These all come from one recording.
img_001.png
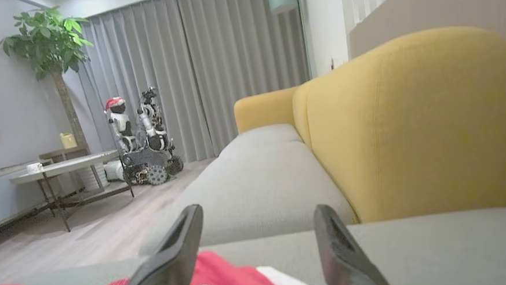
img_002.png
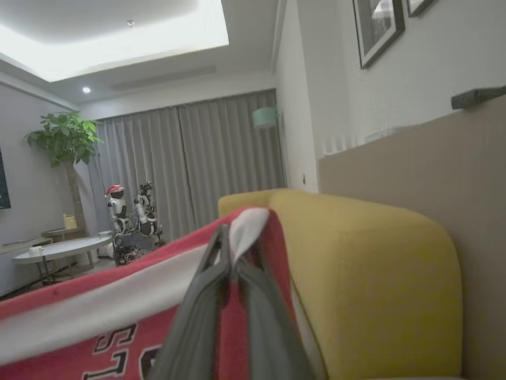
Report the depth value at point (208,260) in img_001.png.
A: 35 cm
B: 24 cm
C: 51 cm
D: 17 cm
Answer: A
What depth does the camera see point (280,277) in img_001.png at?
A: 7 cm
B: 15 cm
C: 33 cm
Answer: C
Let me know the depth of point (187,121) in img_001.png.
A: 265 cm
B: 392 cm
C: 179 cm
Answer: B
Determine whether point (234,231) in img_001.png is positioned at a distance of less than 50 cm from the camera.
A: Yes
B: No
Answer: B
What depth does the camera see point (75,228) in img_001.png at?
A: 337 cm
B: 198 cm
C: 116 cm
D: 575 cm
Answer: B
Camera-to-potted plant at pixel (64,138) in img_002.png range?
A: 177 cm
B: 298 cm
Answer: B
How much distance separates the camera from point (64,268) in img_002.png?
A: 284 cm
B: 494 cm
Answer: A
